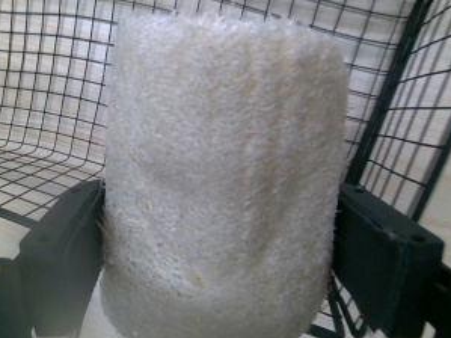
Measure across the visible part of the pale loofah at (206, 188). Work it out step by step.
Real size ≈ 5.7 cm
Endpoints: (105, 185), (337, 194)
Size in the image = √((337 − 105)² + (194 − 185)²) = 232 px
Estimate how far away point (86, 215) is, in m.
0.081
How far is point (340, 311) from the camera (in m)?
0.149
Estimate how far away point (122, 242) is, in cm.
7.9
